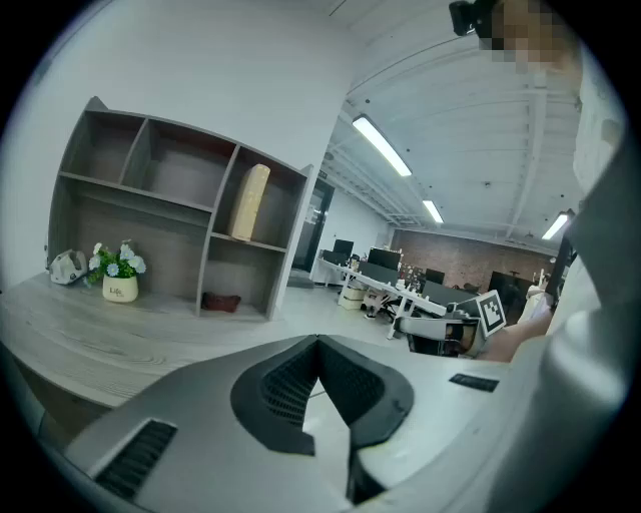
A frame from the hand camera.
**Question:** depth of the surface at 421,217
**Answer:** 445cm.

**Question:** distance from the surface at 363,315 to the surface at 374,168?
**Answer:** 310cm.

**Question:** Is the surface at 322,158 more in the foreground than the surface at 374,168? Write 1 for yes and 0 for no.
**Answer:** 1

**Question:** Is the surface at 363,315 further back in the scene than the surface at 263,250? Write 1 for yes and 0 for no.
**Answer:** 1

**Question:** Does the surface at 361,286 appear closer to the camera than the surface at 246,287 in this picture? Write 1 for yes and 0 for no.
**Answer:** 0

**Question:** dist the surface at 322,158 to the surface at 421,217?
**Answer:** 508cm.

